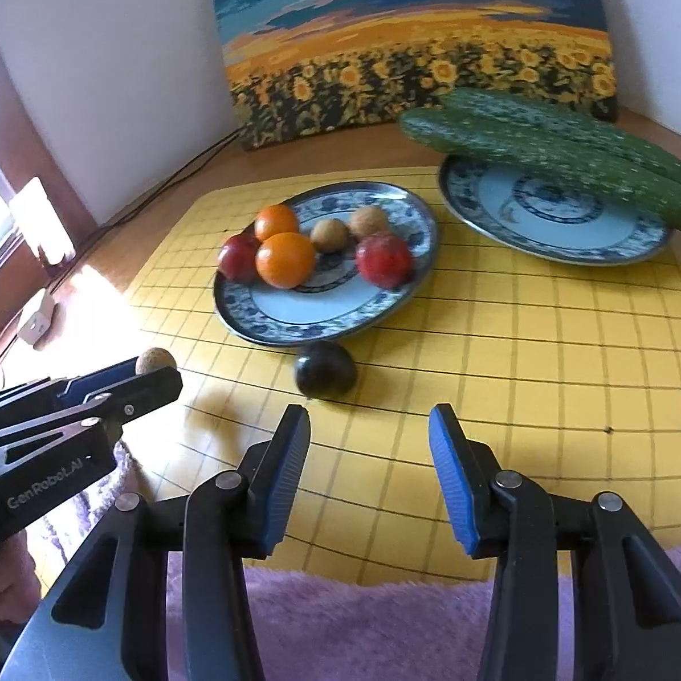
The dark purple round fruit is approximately 28 mm in width.
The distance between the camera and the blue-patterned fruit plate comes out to 195 mm.
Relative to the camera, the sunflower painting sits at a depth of 303 mm.
